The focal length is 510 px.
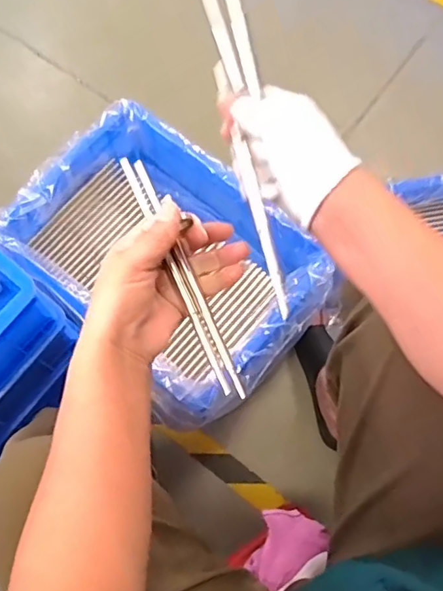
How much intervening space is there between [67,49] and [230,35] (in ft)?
2.921

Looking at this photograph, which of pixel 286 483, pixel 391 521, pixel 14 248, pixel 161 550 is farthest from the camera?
pixel 286 483

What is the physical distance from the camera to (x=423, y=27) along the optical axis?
1.159 m

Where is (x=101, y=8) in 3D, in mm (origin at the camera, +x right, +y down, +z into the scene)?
(-267, -616, 1154)

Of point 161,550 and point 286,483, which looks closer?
point 161,550

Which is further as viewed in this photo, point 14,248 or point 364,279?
point 14,248

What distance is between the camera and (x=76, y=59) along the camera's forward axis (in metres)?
1.160

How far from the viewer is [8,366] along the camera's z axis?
56.3cm

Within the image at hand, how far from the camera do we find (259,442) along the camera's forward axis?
858 millimetres

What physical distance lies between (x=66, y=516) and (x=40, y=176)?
1.898ft

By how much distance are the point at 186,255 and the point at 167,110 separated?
34.46 inches

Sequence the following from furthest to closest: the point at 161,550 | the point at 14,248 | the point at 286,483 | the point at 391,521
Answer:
the point at 286,483 → the point at 14,248 → the point at 391,521 → the point at 161,550

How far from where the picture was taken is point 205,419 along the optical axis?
67.9 cm

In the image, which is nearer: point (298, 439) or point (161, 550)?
point (161, 550)

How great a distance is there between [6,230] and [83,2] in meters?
0.687

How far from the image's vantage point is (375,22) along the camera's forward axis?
1192 millimetres

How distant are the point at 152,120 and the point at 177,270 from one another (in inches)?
18.38

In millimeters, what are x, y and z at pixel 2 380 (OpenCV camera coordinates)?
(-251, 100, 562)

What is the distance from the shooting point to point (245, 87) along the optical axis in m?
0.417

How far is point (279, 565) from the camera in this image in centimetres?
57.2

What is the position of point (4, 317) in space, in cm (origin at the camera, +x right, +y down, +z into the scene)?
(-21.6, 2.4, 49.3)

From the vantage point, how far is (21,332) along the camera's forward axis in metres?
0.565

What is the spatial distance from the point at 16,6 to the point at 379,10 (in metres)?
0.783
